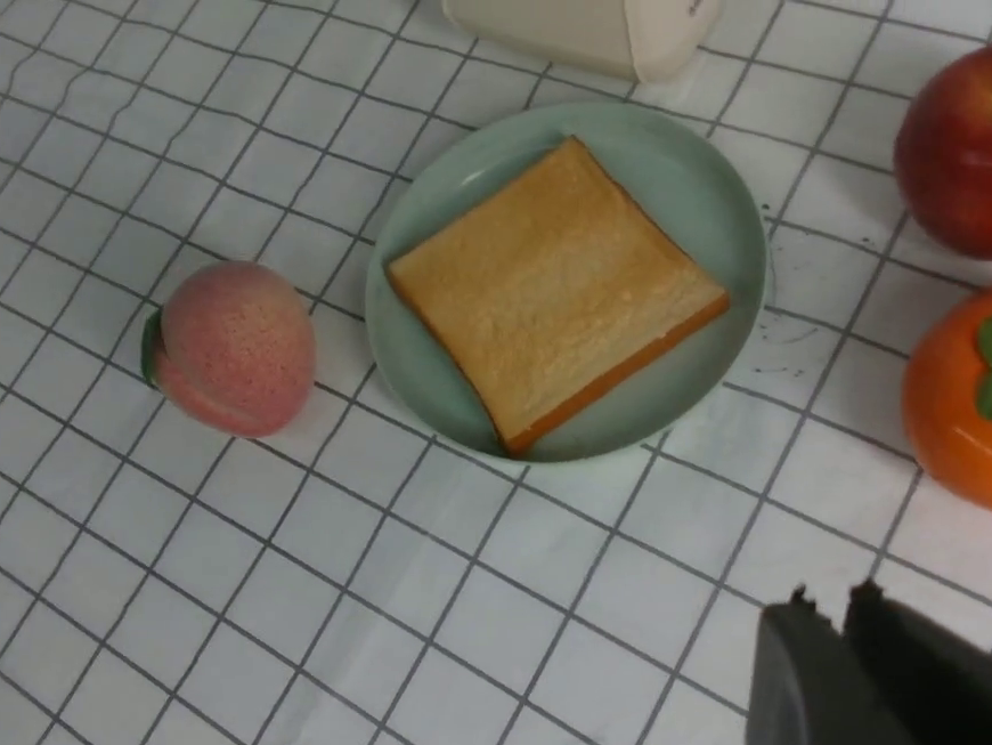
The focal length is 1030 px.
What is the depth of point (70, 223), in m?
0.62
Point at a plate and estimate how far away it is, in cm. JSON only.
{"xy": [663, 163], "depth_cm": 49.4}
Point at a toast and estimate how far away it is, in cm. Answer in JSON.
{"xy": [557, 292], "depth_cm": 46.7}
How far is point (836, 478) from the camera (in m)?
0.42
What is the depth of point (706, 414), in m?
0.45
